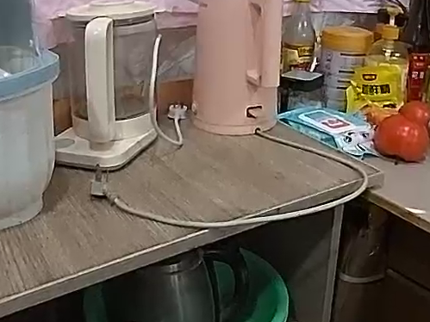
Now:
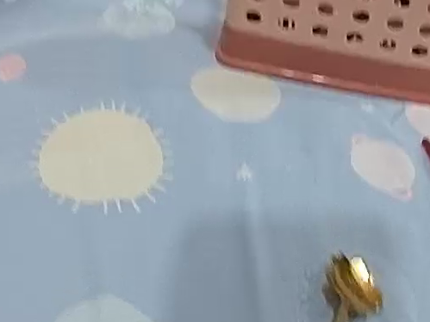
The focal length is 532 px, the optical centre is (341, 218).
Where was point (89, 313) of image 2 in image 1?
out of view
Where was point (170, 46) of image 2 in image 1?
out of view
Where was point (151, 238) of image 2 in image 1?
out of view
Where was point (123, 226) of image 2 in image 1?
out of view
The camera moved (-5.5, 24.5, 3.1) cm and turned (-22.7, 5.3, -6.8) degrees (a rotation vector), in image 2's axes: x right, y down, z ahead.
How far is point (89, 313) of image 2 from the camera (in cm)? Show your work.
Match in image 1: out of view, so can't triangulate
Estimated depth: about 18.3 cm
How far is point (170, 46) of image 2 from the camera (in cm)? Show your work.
Match in image 1: out of view, so can't triangulate
Estimated depth: about 28.8 cm
